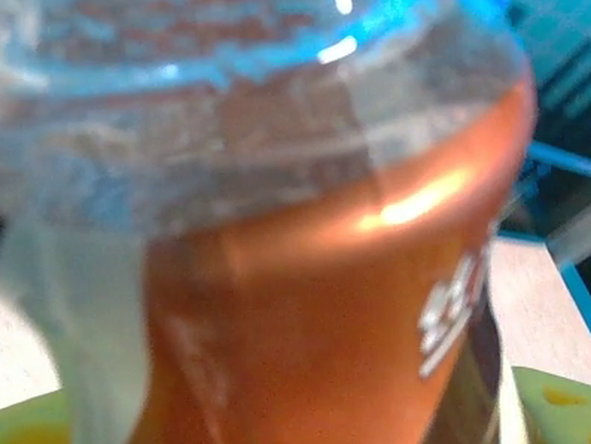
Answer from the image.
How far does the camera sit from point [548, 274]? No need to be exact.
818 mm, roughly.
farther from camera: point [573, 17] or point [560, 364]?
Point [560, 364] is deeper.
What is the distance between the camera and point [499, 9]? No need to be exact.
Close to 489 mm.
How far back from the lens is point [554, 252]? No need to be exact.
876 mm, roughly.
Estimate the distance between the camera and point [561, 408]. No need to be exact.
It's roughly 73 mm from the lens.
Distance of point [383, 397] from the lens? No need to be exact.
I'd estimate 43 mm.
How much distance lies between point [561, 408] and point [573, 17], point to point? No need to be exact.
They're about 539 mm apart.
